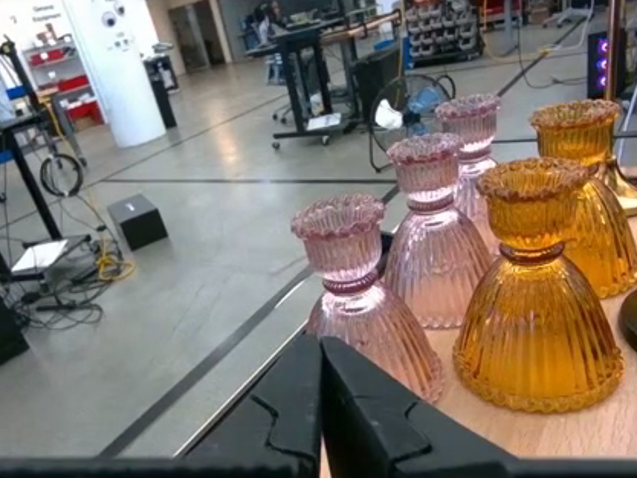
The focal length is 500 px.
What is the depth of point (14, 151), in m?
2.874
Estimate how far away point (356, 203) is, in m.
0.214
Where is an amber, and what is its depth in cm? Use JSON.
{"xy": [573, 125], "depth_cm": 24.2}
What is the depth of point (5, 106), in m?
2.762
